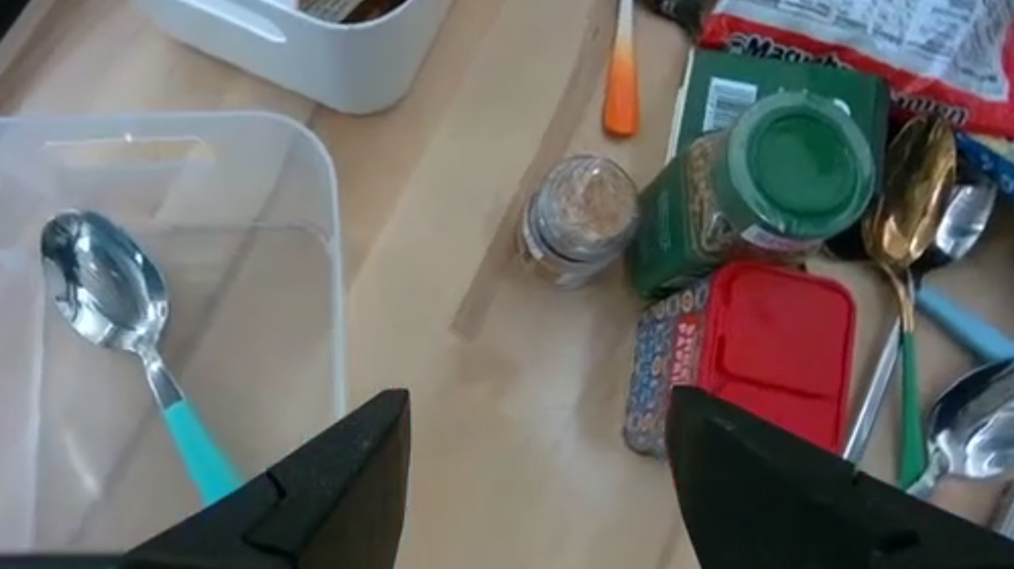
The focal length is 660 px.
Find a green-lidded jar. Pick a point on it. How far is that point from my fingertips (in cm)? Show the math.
Where the fingertips would meet: pixel (544, 414), depth ≈ 11.0 cm
Green-lidded jar: pixel (765, 190), depth ≈ 18.4 cm
Forward = object depth - fingertip depth = 18.4 - 11.0 = 7.4 cm
Right of the fingertips ≈ 6.9 cm
Down from the fingertips ≈ -5.0 cm
Straight-line distance = √(forward² + right² + down²) = √(7.4² + 6.9² + (-5.0)²) = 11.3 cm
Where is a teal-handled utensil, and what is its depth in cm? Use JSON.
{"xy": [104, 281], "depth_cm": 24.2}
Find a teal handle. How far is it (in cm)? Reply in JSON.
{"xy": [214, 474], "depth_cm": 24.1}
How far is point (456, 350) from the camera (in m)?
0.275
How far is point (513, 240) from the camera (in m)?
0.286
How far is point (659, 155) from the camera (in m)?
0.299
